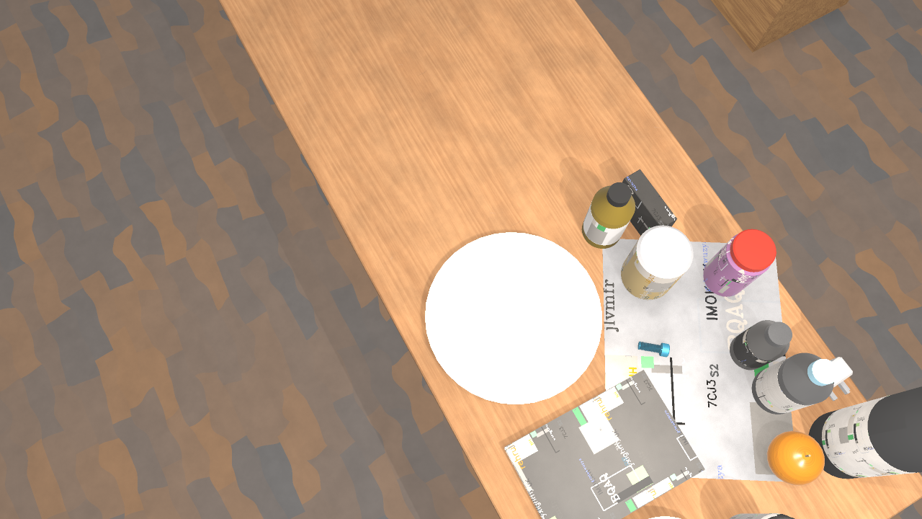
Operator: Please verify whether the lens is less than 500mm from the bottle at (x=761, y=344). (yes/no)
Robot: no
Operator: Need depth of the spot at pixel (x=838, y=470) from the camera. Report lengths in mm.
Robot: 956
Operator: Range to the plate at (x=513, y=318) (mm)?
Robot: 1053
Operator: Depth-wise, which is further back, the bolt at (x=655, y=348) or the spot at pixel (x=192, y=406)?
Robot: spot at pixel (x=192, y=406)
